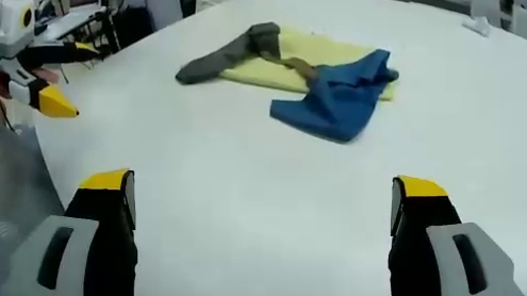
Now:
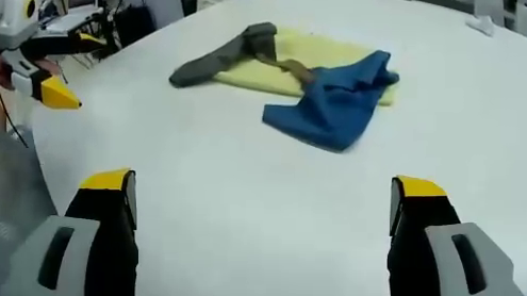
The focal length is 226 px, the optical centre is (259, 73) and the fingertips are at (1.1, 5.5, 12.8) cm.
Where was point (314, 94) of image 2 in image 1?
[319, 89]
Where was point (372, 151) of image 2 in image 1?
[374, 144]
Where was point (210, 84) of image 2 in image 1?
[216, 81]
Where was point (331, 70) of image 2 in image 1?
[334, 68]
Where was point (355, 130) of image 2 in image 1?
[358, 123]
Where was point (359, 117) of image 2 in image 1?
[362, 111]
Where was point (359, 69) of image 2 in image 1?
[360, 67]
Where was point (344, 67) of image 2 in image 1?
[346, 65]
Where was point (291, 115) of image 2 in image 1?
[298, 109]
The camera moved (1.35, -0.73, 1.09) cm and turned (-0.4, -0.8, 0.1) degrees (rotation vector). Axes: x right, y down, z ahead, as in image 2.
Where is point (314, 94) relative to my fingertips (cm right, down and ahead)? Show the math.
In image 1: (319, 89)
Lens distortion: small
With the camera's turn undone = (319, 89) rotated by (0.4, 0.8, -0.1) degrees = (322, 87)
Disparity in x = 322 − 314 = 8 px, too small to triangulate
Estimated depth ≈ 28.7 cm
Right of the camera = (x − centre x) × depth ÷ focal length = (314 − 259) × 28.7 ÷ 226 = 7.0 cm
Down from the camera = (y − centre y) × depth ÷ focal length = (94 − 73) × 28.7 ÷ 226 = 2.7 cm
Offset = (right, down, depth) − fingertips = (7.0, 2.7, 28.7) − (1.1, 5.5, 12.8) = (5.9, -2.8, 15.9) cm
Between the fingers? no
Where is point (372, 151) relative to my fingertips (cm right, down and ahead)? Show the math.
In image 1: (374, 144)
Lens distortion: too large to triangulate
Estimated depth ≈ 22.5 cm
Right of the camera ≈ 12.9 cm
Down from the camera ≈ 9.0 cm
Offset = (right, down, depth) − fingertips = (12.9, 9.0, 22.5) − (1.1, 5.5, 12.8) = (11.8, 3.5, 9.7) cm
Between the fingers? no
